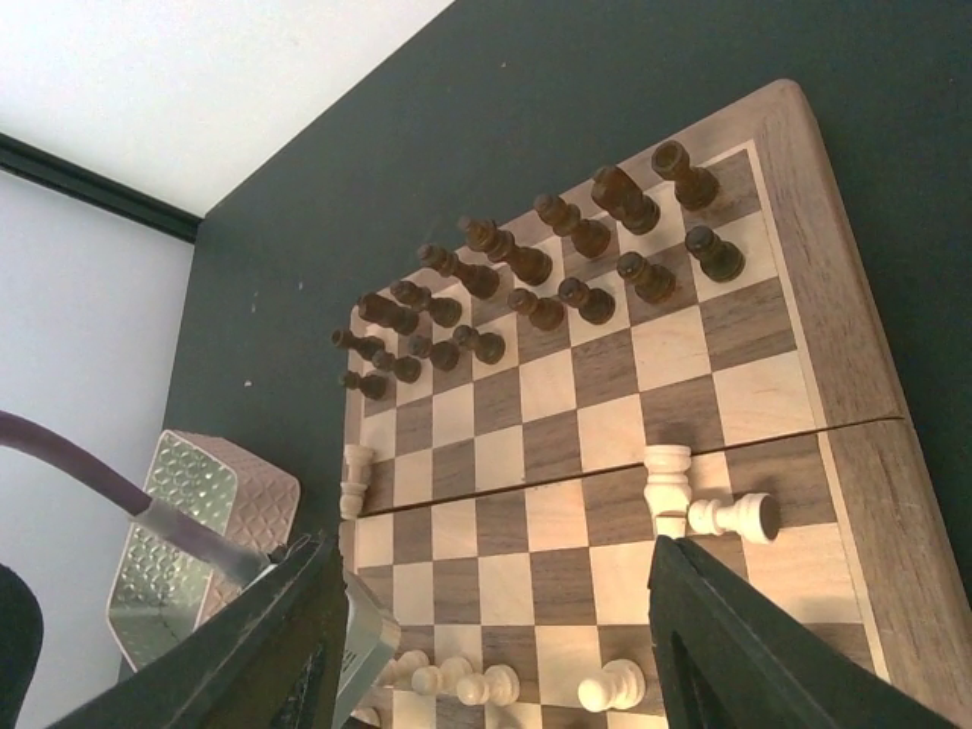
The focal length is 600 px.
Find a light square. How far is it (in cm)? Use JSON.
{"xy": [764, 403], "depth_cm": 20.8}
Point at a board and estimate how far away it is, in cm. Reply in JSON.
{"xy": [764, 357], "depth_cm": 21.2}
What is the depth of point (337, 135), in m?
0.556
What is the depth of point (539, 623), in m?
0.248
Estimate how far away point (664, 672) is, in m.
0.088
